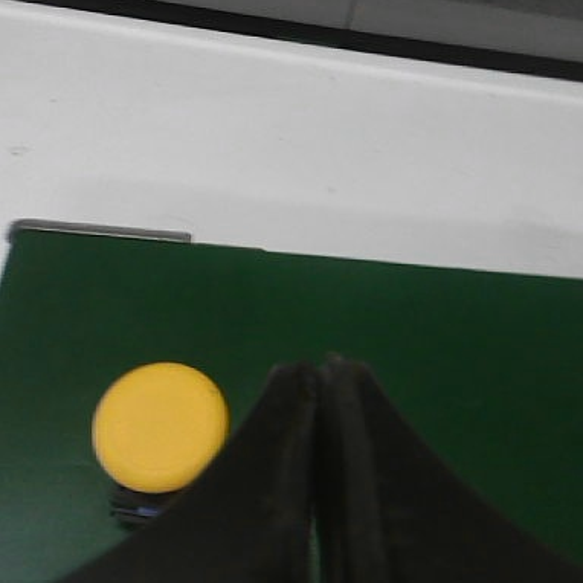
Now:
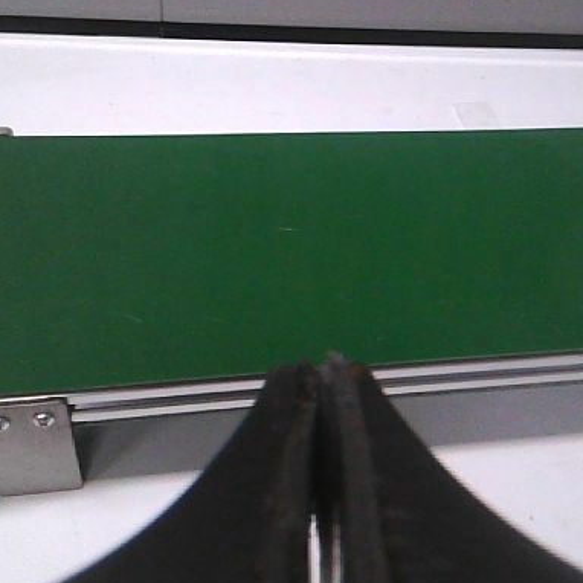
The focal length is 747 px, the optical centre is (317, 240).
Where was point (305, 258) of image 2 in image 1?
[499, 467]
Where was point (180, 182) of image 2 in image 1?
[370, 334]
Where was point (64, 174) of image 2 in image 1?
[248, 307]
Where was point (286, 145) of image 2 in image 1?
[488, 292]
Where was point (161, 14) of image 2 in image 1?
[349, 24]
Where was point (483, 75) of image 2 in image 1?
out of view
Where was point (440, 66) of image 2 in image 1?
out of view
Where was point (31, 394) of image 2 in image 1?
out of view
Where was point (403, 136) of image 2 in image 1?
out of view
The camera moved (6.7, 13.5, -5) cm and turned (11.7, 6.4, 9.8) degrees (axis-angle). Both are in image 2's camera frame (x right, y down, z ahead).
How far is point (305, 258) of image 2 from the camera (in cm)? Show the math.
Same point in image 1: (499, 467)
Lens distortion: small
Without the rotation = (499, 467) rotated by (-11.7, -6.4, -9.8) degrees = (475, 608)
Parallax in y = 608 - 258 = 350 px
Pixels from centre = 608 - 240 = 368 px
Depth = (focal length * move down - pixels from centre * move ahead) / parallax = (747 * 13.5 - 368 * (-5)) / 350 = (10084.5 - (-1840)) / 350 = 11924.5 / 350 = 34.1 cm
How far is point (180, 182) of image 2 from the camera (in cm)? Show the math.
Same point in image 1: (370, 334)
Lens distortion: small
Without the rotation = (370, 334) rotated by (-11.7, -6.4, -9.8) degrees = (316, 490)
Parallax in y = 490 - 182 = 308 px
Pixels from centre = 490 - 240 = 250 px
Depth = (focal length * move down - pixels from centre * move ahead) / parallax = (747 * 13.5 - 250 * (-5)) / 308 = (10084.5 - (-1250)) / 308 = 11334.5 / 308 = 36.8 cm
